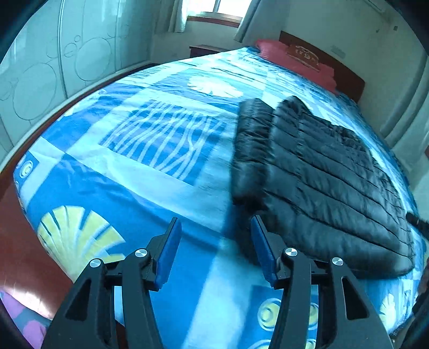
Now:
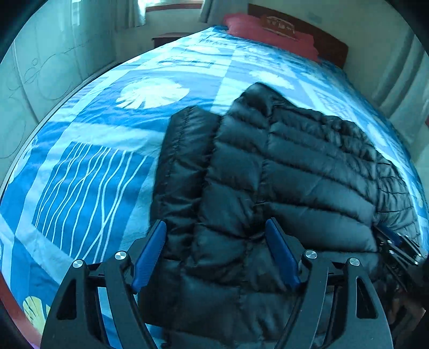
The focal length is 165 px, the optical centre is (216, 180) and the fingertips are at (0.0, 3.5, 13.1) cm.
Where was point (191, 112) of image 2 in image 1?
[256, 101]
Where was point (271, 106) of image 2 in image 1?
[301, 111]
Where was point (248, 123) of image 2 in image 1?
[288, 114]
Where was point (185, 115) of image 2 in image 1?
[253, 101]
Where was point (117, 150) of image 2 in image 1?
[198, 113]
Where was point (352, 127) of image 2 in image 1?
[350, 132]
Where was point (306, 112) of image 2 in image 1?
[320, 119]
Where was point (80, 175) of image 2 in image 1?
[165, 119]
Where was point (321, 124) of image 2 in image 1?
[329, 127]
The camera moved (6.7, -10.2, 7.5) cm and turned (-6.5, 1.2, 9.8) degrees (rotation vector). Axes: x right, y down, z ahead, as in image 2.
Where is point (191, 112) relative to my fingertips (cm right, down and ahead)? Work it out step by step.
In image 1: (256, 101)
Lens distortion: too large to triangulate
Depth ≈ 16.3 cm
Right of the camera ≈ -2.6 cm
Down from the camera ≈ -7.2 cm
Offset = (right, down, depth) - fingertips = (-2.6, -7.2, 16.3) - (0.0, 3.5, 13.1) = (-2.6, -10.7, 3.2) cm
Would the fingertips close on that exact spot? no
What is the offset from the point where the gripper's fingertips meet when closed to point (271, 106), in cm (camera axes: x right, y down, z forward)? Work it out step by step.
In image 1: (301, 111)
Lens distortion: too large to triangulate
Depth ≈ 17.3 cm
Right of the camera ≈ 6.5 cm
Down from the camera ≈ -8.7 cm
Offset = (right, down, depth) - fingertips = (6.5, -8.7, 17.3) - (0.0, 3.5, 13.1) = (6.5, -12.2, 4.2) cm
Would the fingertips close on that exact spot? no
